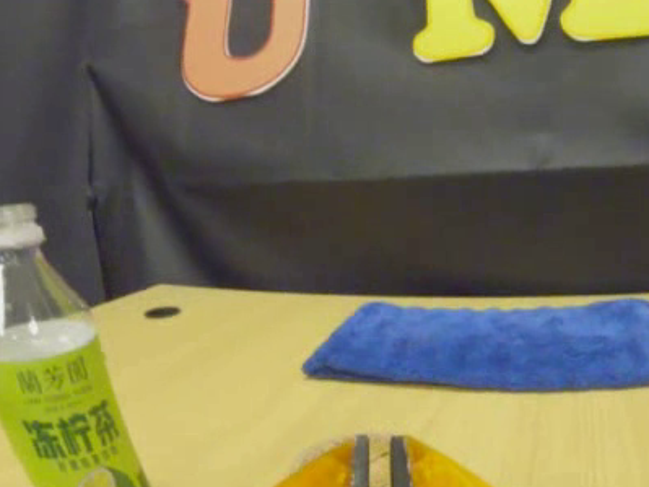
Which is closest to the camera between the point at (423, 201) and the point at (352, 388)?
the point at (352, 388)
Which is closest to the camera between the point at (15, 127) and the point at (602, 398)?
the point at (602, 398)
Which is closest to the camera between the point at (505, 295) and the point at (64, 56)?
the point at (505, 295)
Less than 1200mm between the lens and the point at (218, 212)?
yes
